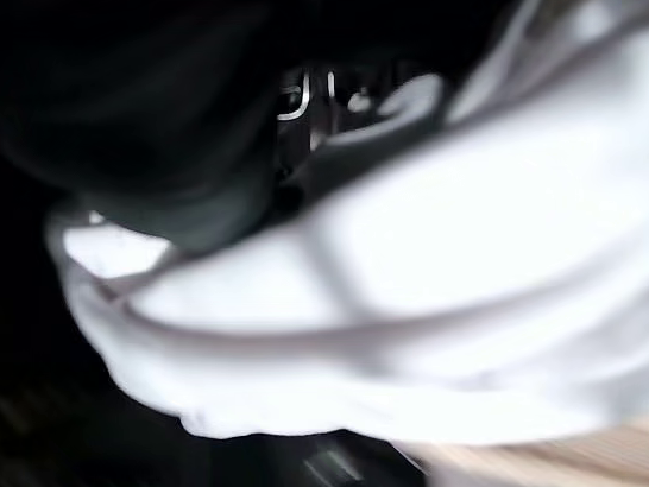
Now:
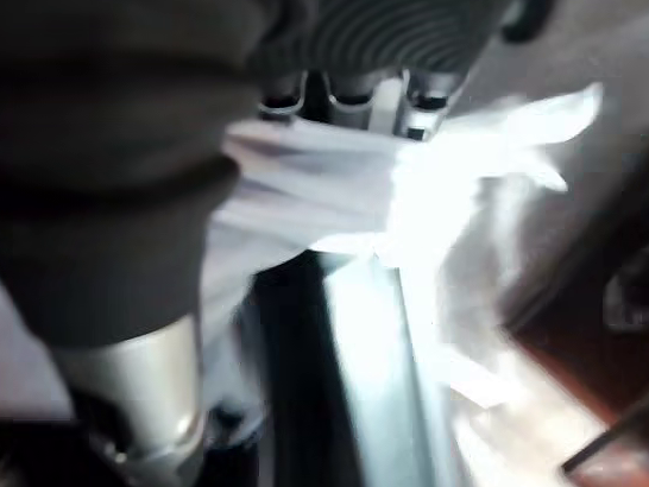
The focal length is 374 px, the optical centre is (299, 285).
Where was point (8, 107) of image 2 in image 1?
on the gripper
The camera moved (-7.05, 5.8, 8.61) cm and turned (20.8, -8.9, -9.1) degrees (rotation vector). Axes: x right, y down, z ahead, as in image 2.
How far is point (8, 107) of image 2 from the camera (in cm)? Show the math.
In image 1: it moves with the camera, so can't triangulate
Depth ≈ 4.3 cm
